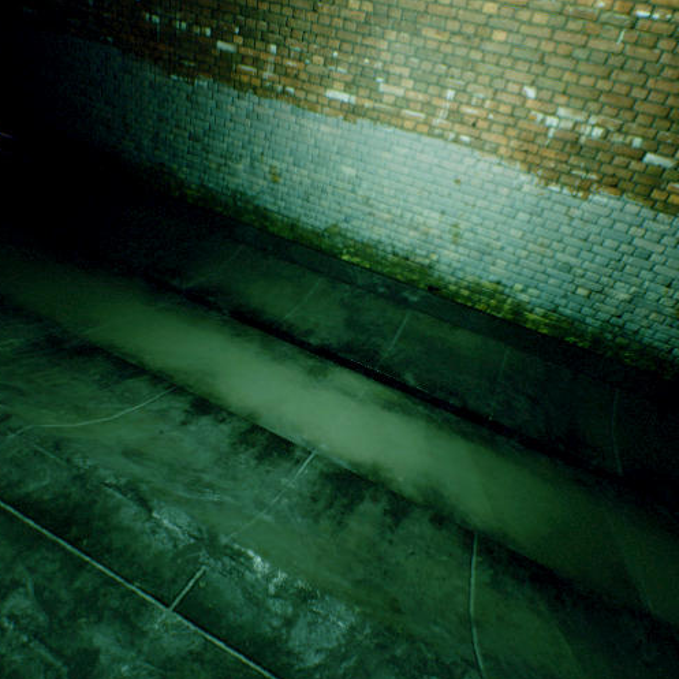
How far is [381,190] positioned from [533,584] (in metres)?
4.45

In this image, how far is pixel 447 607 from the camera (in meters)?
2.26

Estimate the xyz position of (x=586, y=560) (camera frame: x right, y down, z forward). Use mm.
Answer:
(1809, 1636, 3195)

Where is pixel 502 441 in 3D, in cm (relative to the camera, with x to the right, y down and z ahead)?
(160, 103, 434)

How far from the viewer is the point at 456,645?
76.6 inches

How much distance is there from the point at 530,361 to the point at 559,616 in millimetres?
3246

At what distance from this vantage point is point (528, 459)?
419 centimetres

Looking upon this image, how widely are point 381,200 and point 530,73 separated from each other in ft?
6.23

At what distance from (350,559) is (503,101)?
4700 millimetres

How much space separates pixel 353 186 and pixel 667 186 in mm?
3258

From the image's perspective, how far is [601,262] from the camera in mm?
4994

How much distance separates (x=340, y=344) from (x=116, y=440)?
2832 millimetres

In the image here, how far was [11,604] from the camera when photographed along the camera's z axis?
4.85ft

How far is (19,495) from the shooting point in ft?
6.15

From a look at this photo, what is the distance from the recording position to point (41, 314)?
13.5 ft

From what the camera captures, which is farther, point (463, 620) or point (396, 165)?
point (396, 165)

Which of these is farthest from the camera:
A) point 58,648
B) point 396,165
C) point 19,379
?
point 396,165

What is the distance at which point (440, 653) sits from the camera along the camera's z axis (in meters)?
1.80

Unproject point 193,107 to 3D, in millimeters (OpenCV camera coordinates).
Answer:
(-1988, -3103, 6043)

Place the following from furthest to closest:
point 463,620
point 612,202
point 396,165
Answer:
point 396,165
point 612,202
point 463,620

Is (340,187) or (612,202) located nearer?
(612,202)

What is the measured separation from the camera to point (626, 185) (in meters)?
4.70

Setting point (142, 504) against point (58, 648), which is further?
point (142, 504)
